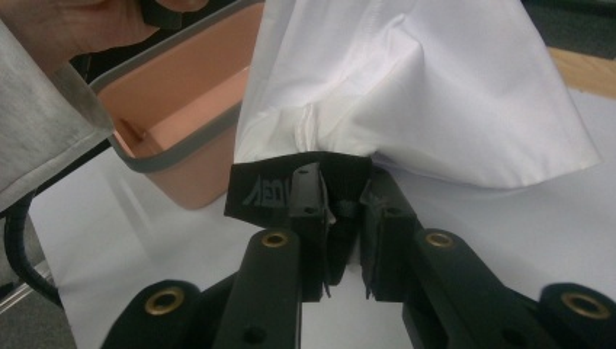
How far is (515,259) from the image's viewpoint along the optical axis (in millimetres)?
232

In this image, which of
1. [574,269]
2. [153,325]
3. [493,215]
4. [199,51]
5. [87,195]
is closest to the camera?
[153,325]

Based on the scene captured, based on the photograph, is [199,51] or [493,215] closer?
[493,215]

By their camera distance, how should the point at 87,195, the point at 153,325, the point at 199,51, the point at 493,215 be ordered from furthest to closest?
the point at 199,51 → the point at 87,195 → the point at 493,215 → the point at 153,325

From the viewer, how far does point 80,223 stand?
348mm

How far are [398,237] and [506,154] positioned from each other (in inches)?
3.17

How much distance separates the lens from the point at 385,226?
75mm

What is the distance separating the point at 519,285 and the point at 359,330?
11.7 centimetres

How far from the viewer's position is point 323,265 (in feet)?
0.260

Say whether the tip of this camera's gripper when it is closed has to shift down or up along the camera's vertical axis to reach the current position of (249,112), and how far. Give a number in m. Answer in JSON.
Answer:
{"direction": "up", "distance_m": 0.042}

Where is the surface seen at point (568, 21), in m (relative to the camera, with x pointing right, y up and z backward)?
(1.159, 0.679, -1.393)

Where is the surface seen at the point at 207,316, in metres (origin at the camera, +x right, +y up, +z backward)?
(-0.020, -0.028, -0.062)

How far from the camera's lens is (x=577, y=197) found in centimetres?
25.4

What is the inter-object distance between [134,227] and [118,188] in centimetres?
7.2

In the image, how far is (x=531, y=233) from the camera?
243mm

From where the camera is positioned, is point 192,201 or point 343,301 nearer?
point 343,301

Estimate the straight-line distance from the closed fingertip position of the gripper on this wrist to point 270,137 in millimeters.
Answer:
68

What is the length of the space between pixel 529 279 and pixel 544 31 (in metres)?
1.629

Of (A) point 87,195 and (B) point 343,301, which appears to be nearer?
(B) point 343,301

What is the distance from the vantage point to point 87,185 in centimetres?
38.5

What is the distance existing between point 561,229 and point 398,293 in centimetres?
23.6

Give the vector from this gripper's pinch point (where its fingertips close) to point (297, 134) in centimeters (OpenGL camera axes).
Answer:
(-1.4, 2.6, -4.4)

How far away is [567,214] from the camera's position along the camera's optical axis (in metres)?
0.247

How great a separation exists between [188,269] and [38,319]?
111.3 centimetres

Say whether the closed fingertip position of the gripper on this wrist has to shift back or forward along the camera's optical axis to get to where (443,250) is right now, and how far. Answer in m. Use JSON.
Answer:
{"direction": "back", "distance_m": 0.046}

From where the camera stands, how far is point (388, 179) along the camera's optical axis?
100 mm

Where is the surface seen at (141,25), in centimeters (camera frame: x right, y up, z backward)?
(-10.1, 9.1, -19.1)
